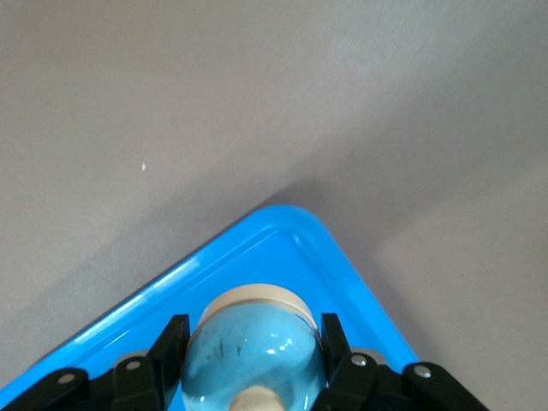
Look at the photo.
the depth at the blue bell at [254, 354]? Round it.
Around 12 centimetres.
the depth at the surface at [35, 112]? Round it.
Around 25 centimetres.
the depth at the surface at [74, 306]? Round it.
Around 27 centimetres.
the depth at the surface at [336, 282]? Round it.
Around 24 centimetres.
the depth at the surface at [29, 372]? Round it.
Around 24 centimetres.
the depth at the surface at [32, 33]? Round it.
Around 24 centimetres.
